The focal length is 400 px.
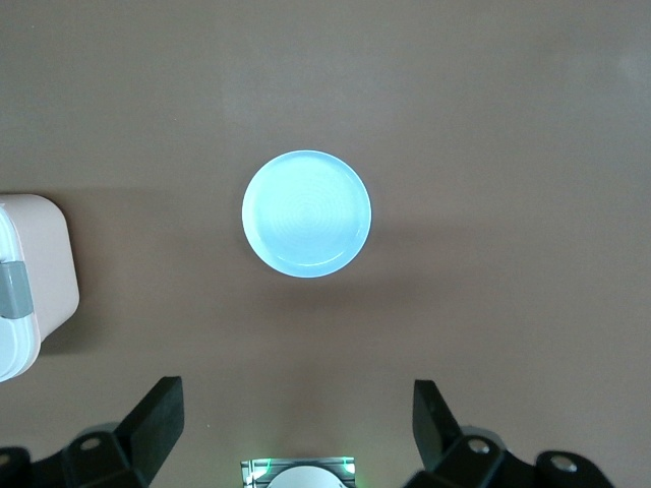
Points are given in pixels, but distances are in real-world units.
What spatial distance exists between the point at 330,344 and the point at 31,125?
0.538 m

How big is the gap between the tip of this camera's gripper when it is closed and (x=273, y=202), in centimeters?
43.2

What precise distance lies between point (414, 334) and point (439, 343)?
4.5 cm

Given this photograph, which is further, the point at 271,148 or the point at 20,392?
the point at 20,392

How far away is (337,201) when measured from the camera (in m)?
0.574

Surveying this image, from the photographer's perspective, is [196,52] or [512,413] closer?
[196,52]

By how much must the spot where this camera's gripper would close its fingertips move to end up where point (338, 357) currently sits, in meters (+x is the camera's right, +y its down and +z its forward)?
(0.027, 0.122, 0.475)

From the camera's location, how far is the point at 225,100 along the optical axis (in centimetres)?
54.3

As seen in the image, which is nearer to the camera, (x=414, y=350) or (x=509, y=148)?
(x=509, y=148)

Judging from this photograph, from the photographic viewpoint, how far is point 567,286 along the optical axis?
24.33 inches

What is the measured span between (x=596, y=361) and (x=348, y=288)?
43.7cm

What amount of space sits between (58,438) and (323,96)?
713mm

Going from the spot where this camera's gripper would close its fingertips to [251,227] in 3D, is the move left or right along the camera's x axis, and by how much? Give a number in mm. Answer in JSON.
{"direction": "left", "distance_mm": 100}

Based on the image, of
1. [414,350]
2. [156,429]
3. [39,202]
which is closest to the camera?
[156,429]

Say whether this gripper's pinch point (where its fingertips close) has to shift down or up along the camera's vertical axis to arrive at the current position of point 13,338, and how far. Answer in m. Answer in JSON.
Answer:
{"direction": "down", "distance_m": 0.047}

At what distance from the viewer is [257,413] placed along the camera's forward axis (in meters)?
0.660

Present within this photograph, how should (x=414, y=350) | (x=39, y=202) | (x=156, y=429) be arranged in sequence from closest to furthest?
(x=156, y=429)
(x=39, y=202)
(x=414, y=350)

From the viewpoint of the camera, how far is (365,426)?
670 mm

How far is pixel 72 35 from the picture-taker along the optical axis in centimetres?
52.0

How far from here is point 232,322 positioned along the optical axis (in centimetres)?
62.1

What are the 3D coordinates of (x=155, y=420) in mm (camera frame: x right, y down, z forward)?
(-55, 56, 125)

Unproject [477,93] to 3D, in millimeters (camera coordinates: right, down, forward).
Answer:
(209, -214, 548)

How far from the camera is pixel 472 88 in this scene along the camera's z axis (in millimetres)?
547

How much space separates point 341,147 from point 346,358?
0.332m

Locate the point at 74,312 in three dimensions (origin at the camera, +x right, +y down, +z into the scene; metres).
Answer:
(-0.397, 0.105, 0.612)

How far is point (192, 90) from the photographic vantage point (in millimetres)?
540
